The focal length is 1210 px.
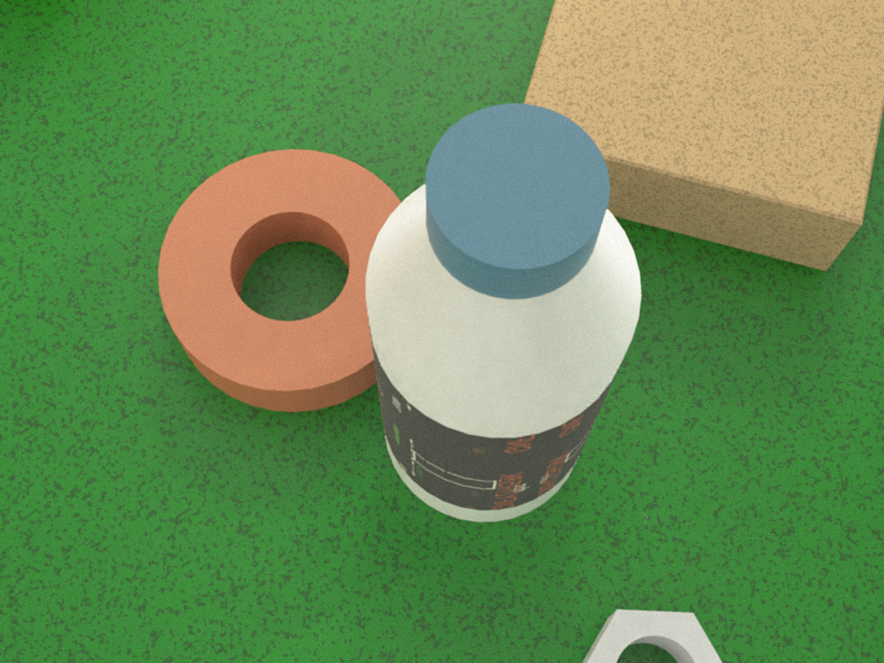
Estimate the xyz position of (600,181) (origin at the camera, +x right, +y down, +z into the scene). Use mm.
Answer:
(26, -24, 196)

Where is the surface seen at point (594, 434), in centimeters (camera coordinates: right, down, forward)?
(4.1, 2.8, 32.8)

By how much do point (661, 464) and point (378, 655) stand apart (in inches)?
3.56

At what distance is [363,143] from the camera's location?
35.9cm

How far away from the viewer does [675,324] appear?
1.113 ft

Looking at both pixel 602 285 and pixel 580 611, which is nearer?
pixel 602 285

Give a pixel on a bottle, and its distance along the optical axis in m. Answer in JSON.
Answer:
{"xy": [499, 312], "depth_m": 0.209}

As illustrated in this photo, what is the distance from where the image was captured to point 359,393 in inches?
13.04

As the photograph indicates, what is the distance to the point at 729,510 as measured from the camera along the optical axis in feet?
1.054

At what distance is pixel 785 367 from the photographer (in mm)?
335

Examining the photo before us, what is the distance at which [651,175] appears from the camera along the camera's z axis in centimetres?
32.3

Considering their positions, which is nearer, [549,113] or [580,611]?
[549,113]

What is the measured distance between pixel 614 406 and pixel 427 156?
0.303 feet

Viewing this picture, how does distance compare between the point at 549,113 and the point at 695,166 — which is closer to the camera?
the point at 549,113

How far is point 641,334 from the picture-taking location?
1.110 feet

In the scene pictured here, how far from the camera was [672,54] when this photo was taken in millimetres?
332

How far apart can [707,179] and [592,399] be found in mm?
104

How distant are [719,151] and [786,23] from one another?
0.149 feet
